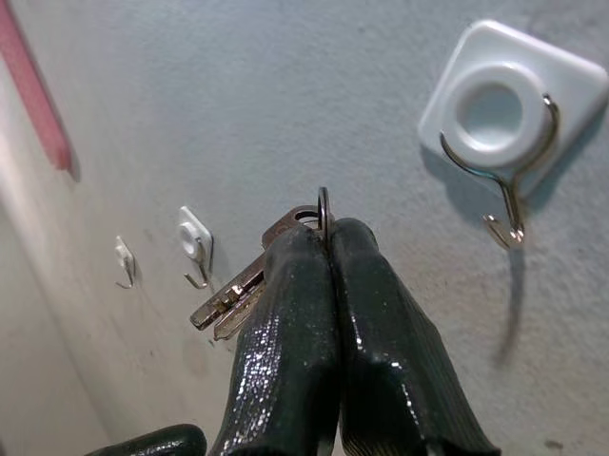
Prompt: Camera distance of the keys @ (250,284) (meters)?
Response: Approximately 0.11 m.

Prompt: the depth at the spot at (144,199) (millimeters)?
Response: 374 mm or so.

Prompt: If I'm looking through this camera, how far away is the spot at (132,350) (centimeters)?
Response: Approximately 64 cm.

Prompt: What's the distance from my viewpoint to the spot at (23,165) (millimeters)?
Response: About 808 mm.

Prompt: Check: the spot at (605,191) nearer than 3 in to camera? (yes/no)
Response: No.

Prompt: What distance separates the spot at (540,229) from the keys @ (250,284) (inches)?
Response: Roughly 4 in.

